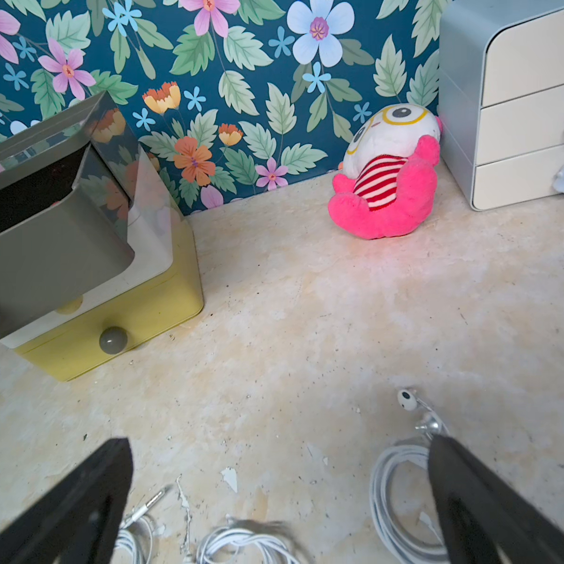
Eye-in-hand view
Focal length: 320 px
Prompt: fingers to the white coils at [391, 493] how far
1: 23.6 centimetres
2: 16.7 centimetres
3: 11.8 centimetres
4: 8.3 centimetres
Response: 2: 16.7 centimetres

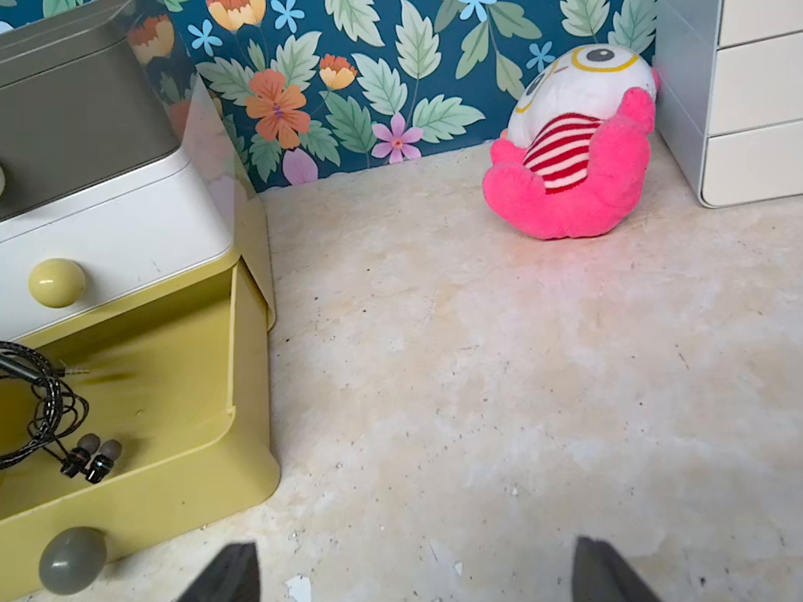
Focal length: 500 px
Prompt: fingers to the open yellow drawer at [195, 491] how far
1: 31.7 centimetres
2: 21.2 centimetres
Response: 2: 21.2 centimetres

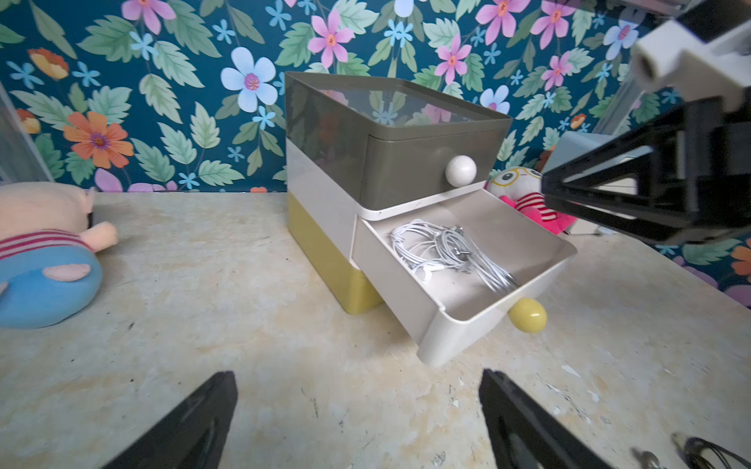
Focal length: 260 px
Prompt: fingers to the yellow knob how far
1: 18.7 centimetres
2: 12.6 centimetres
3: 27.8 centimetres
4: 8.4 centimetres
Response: 1: 18.7 centimetres

